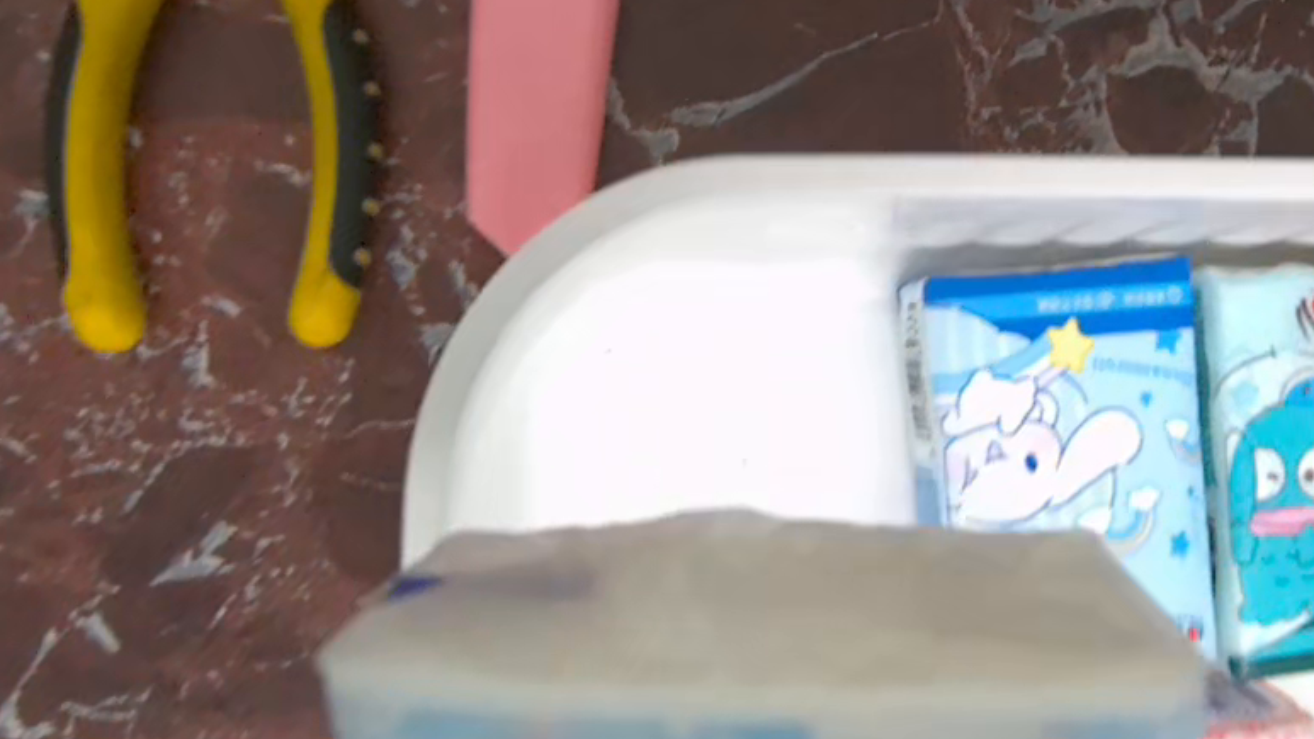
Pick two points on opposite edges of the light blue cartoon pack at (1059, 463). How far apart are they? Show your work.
True size ≈ 5.4 cm
Edge pixels: (919, 475), (1200, 453)
Apparent size = √((1200 − 919)² + (475 − 453)²) = 282 px
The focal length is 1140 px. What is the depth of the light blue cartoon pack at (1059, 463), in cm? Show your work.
Depth = focal length × true size ÷ apparent size = 1140 × 5.4 ÷ 282 = 21.8 cm
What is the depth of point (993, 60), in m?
0.24
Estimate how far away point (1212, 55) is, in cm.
24.8
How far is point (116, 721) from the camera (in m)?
0.22
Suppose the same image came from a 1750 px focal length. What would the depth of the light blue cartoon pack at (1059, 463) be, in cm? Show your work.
Depth = focal length × true size ÷ apparent size = 1750 × 5.4 ÷ 282 = 33.5 cm
